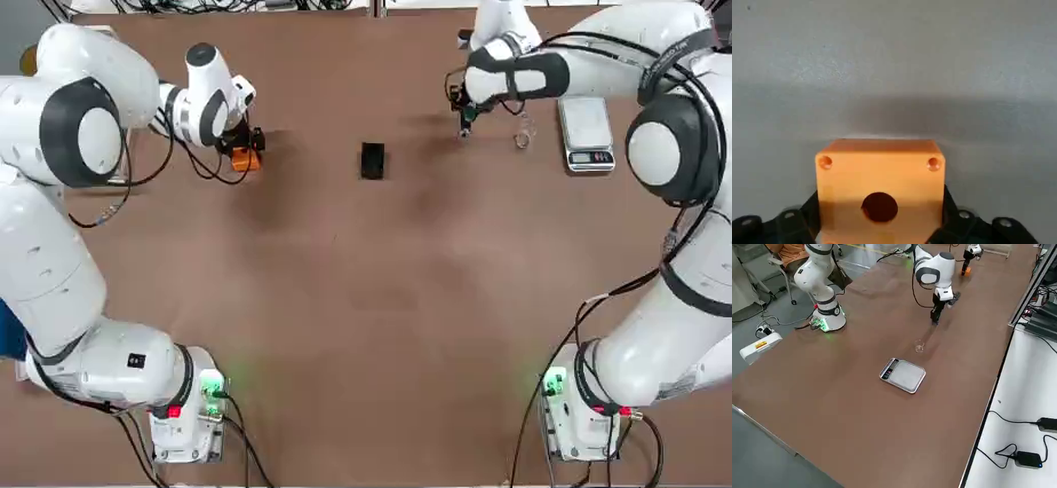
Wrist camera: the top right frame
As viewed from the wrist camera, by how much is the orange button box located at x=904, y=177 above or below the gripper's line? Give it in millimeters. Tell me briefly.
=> Nudge it 26 millimetres up.
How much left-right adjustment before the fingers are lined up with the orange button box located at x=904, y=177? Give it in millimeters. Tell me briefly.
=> My estimate is 14 millimetres to the right.
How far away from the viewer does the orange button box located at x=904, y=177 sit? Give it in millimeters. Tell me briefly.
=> Estimated at 113 millimetres.
